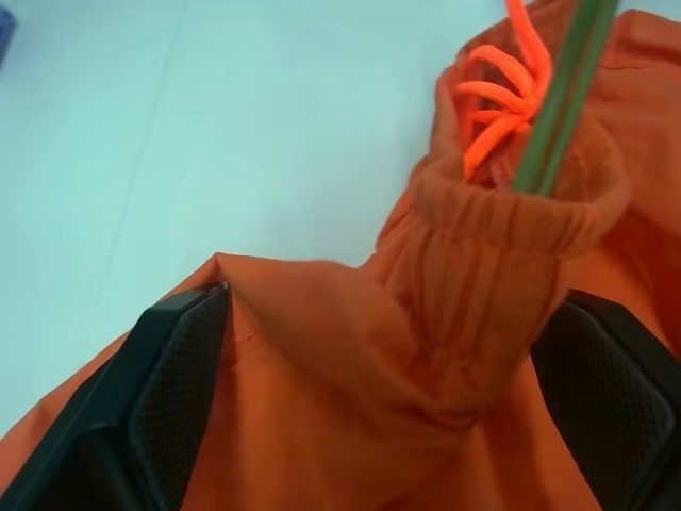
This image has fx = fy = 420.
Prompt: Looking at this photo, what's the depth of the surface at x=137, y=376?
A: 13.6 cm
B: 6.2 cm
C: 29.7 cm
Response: B

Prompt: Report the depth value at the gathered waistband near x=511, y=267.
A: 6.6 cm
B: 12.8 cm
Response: A

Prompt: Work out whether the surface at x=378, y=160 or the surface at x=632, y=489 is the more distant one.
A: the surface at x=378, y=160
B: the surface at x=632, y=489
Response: A

